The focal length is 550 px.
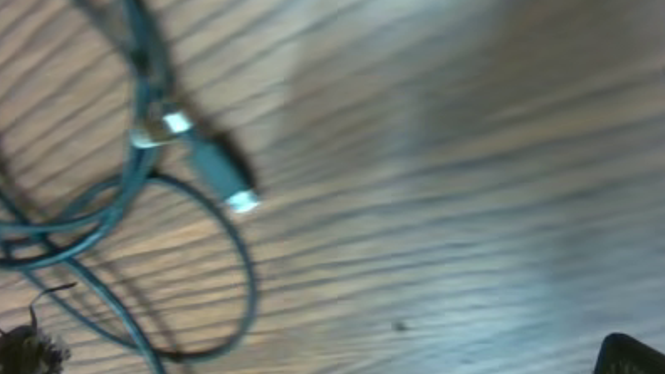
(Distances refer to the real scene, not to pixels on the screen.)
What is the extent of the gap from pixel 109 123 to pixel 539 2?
0.489ft

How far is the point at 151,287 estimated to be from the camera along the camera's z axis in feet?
0.730

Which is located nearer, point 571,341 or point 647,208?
point 647,208

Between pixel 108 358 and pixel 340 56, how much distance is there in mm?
175

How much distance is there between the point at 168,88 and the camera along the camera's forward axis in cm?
18.4

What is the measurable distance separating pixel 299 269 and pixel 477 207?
0.068 metres

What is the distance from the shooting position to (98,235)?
0.204m

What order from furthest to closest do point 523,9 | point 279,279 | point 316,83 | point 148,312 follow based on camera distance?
point 148,312, point 279,279, point 316,83, point 523,9

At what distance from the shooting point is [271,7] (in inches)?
6.47

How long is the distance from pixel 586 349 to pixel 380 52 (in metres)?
0.119

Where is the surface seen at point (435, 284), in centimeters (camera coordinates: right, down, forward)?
(3.5, 3.3, 18.8)

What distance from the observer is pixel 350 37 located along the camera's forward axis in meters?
0.162

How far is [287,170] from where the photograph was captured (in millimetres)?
185

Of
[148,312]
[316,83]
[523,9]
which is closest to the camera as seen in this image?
[523,9]

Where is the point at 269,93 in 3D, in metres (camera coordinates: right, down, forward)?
(-0.020, -0.031, 0.176)

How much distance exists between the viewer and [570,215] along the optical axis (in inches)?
6.55

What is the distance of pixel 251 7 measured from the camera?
0.544ft

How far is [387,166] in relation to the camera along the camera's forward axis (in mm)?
175

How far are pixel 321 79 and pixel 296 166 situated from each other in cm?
3.2

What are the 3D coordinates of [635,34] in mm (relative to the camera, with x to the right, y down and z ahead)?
(81, -41, 142)

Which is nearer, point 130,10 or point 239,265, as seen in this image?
point 130,10

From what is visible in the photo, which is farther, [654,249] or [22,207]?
[22,207]

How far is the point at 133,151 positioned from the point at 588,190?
151mm
